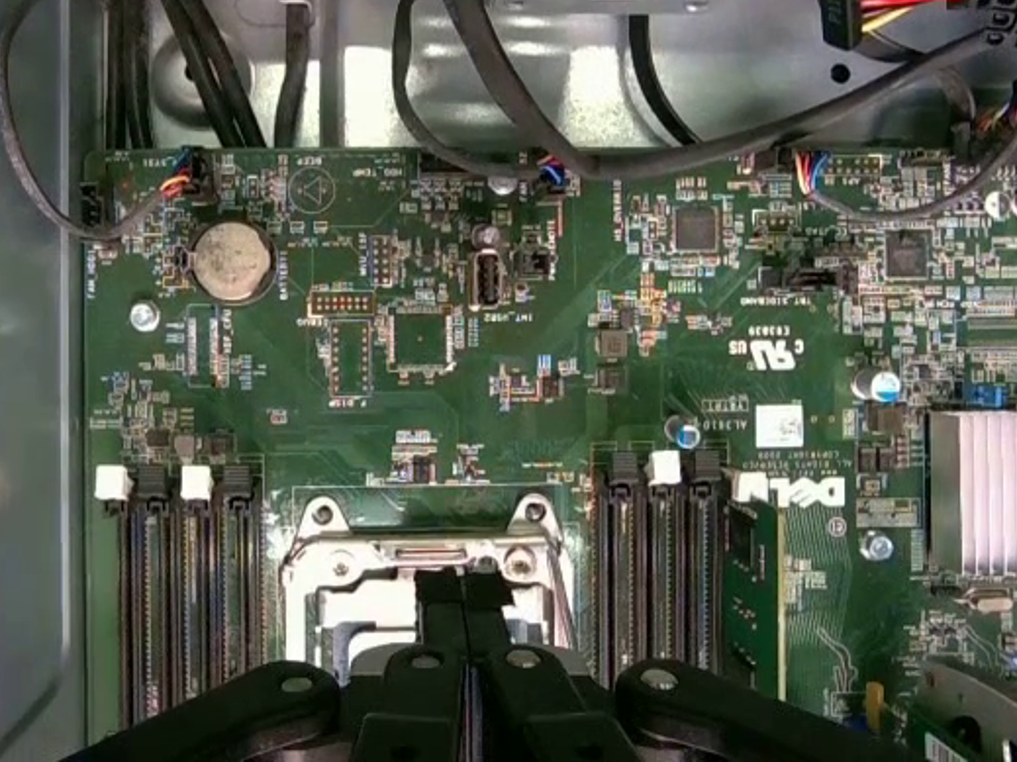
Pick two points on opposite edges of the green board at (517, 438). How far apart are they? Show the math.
Real size ≈ 22.5 cm
Edges: (87, 444), (924, 434)
Size in the image = √((924 − 87)² + (444 − 434)²) = 837 px
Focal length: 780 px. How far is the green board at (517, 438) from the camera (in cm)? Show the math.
Distance from the camera = focal length × real size / size in the image = 780 × 22.5 / 837 = 21.0 cm
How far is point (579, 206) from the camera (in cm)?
20.7
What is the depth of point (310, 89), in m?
0.220
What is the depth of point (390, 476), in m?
0.205
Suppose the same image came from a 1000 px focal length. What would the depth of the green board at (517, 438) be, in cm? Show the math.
Distance from the camera = focal length × real size / size in the image = 1000 × 22.5 / 837 = 26.9 cm
